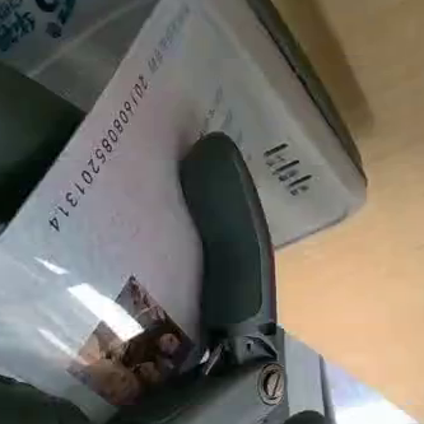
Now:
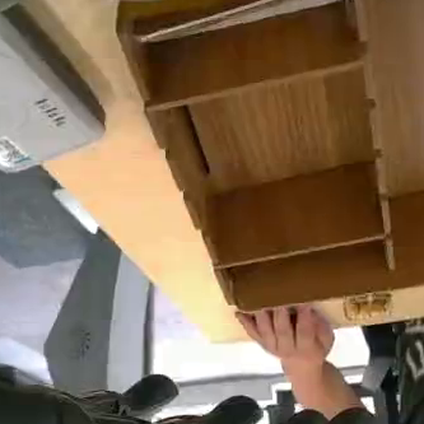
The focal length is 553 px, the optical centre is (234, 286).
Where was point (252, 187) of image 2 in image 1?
out of view
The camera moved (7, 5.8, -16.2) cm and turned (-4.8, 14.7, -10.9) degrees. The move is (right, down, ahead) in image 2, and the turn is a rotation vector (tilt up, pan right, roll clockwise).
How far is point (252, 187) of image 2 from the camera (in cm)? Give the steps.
Same point in image 1: out of view, so can't triangulate
Estimated depth ≈ 33.1 cm
